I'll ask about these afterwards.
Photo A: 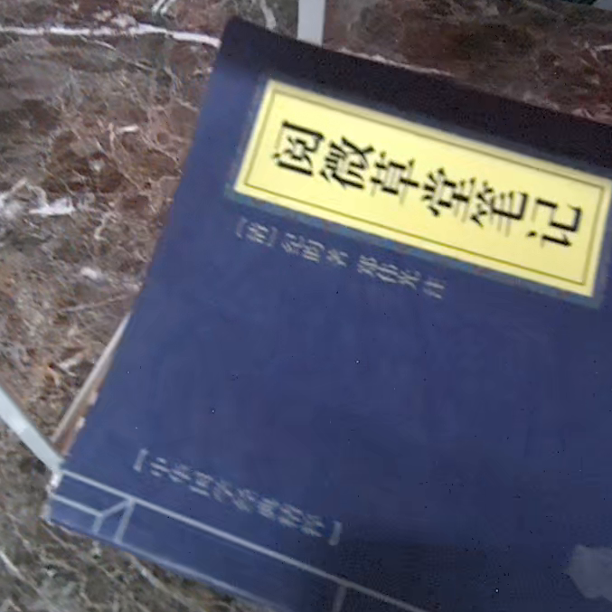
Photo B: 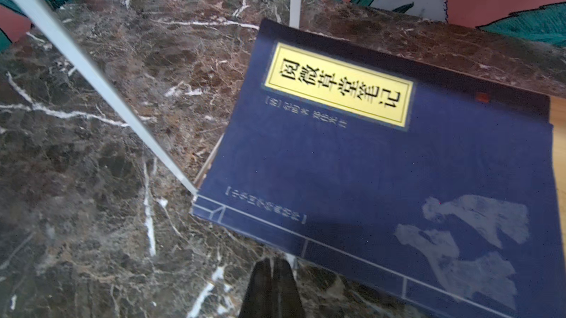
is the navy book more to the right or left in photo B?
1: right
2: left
1

